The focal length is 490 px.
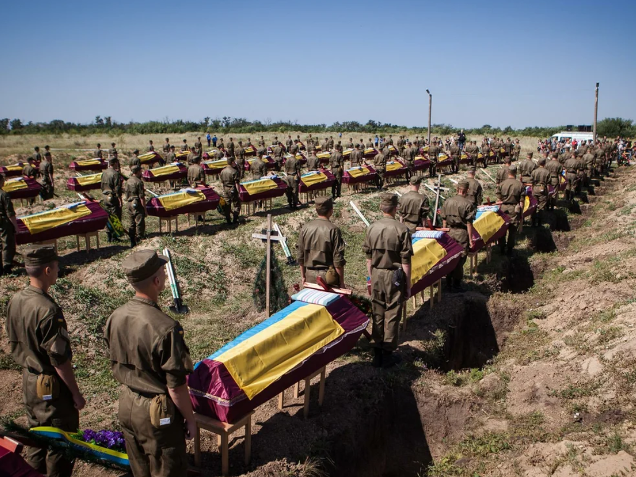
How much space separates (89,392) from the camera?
659cm

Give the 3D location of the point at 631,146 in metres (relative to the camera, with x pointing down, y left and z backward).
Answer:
(-7.75, -26.52, -41.97)

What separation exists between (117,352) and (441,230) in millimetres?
6729

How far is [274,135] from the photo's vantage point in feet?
184

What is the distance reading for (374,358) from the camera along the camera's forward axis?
7016mm

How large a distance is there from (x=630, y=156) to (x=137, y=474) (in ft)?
147

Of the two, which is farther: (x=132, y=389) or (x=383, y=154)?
(x=383, y=154)

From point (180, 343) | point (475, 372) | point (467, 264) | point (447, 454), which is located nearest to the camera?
point (180, 343)

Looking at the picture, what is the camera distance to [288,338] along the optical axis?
5120mm

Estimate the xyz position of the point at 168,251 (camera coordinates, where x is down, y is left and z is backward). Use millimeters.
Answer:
(285, 3200, -10555)

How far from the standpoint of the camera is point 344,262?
21.1 ft

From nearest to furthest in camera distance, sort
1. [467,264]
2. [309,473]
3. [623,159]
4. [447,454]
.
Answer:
[309,473]
[447,454]
[467,264]
[623,159]

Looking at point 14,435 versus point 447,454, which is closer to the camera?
point 14,435

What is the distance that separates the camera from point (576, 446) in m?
4.95

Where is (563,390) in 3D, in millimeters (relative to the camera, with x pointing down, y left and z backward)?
(1989, -3206, -6480)

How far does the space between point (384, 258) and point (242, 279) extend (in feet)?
17.0

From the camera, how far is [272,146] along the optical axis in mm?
28831

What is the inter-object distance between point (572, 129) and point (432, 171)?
46106 millimetres

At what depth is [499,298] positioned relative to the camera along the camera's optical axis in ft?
32.8

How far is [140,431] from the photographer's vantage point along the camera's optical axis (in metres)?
3.56

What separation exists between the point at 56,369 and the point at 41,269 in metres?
0.84

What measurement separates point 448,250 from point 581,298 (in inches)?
113
